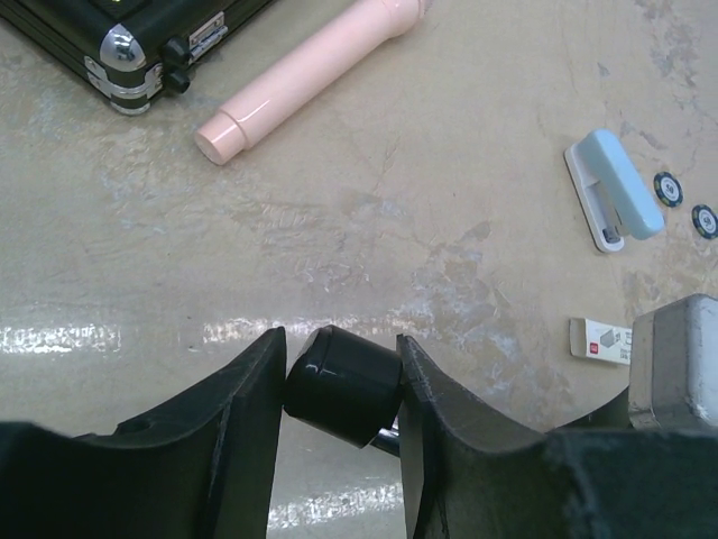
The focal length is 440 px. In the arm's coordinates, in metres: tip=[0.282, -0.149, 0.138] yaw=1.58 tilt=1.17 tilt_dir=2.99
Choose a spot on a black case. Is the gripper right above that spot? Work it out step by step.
Black case: pixel (67, 26)
Going straight down, the gripper lands at: (341, 345)
Offset right in the image: about -0.123 m
Offset up in the image: about 0.161 m
Image right, in the arm's axes = (cos(yaw), sin(yaw)) = (cos(1.58), sin(1.58)) = (-0.009, 1.000)
Image up, in the arm's axes = (-sin(yaw), cos(yaw)) = (-1.000, -0.009)
Move = offset right * image right + offset up * image up = -0.123 * (-0.009, 1.000) + 0.161 * (-1.000, -0.009) = (-0.160, -0.124) m
New position = tip + move = (0.282, -0.149) + (-0.160, -0.124) = (0.122, -0.273) m
Length of the move = sqrt((-0.160)^2 + (-0.124)^2) = 0.202 m
Lined up (within 0.02 m)? 0.202 >= 0.02, so no
